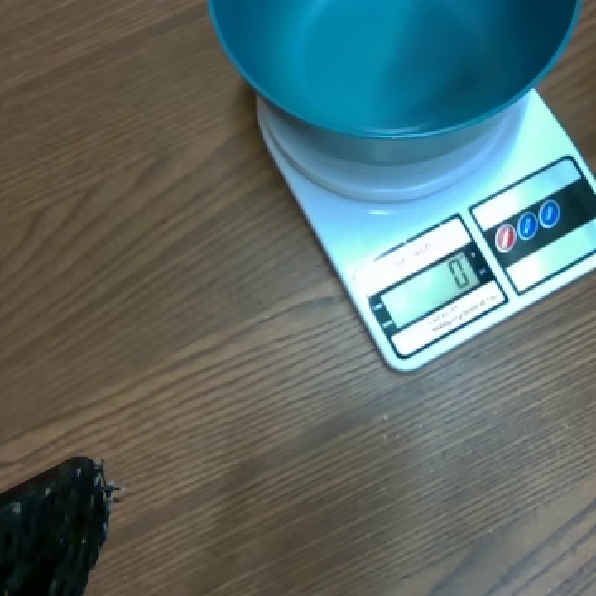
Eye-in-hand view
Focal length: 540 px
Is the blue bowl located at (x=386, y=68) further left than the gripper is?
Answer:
No
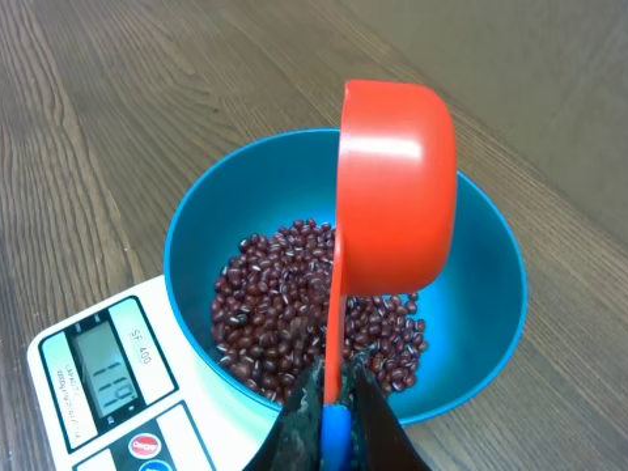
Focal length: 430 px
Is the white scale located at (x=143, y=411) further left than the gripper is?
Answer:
Yes
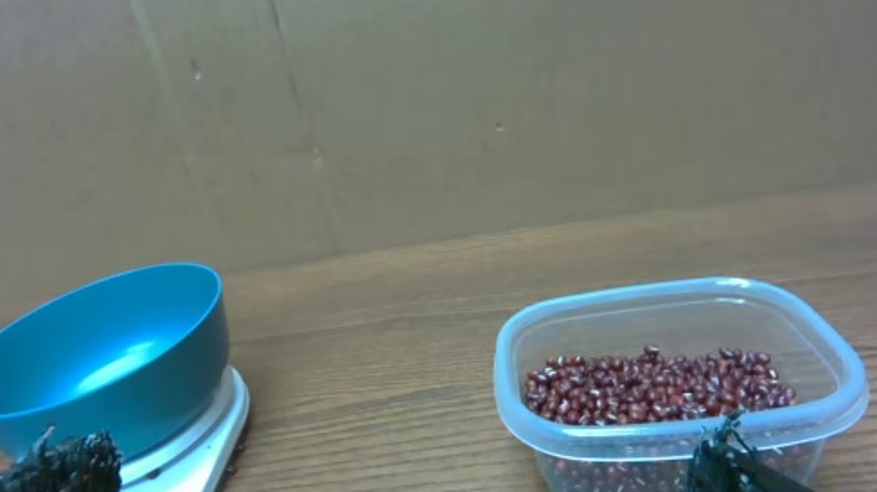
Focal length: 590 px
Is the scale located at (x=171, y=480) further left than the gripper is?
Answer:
Yes
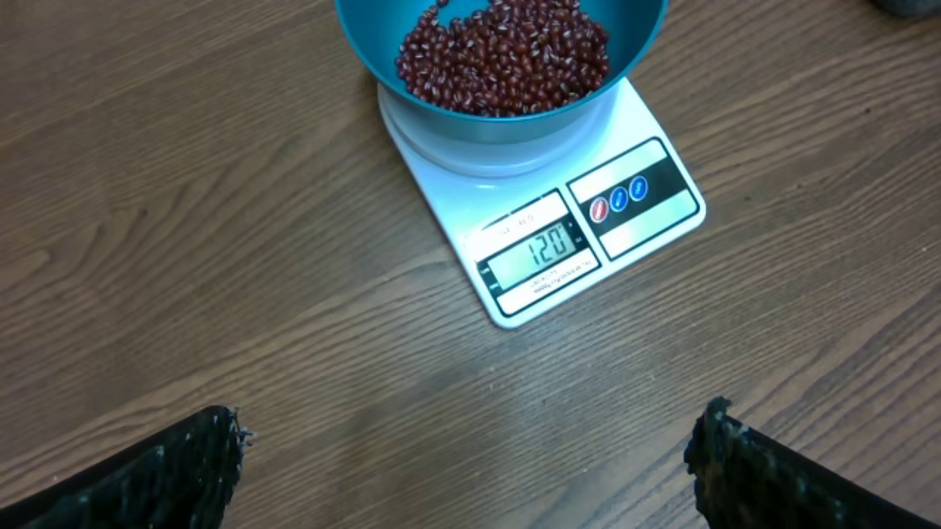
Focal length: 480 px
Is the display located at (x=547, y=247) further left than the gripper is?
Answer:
No
